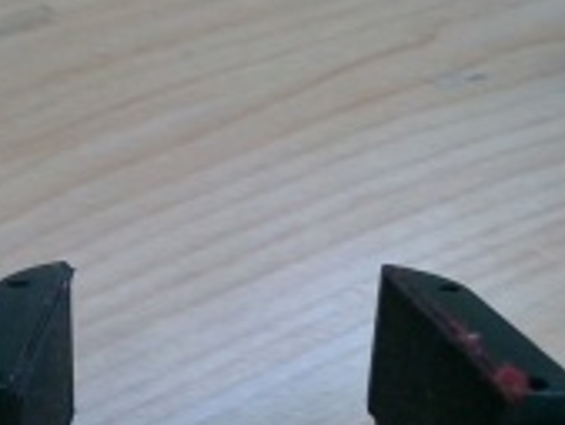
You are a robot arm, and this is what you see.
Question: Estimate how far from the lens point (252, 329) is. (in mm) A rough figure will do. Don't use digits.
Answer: one hundred forty-six millimetres

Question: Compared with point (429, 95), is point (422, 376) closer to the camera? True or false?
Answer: true

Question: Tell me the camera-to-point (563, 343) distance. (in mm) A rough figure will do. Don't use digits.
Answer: one hundred fifty-eight millimetres

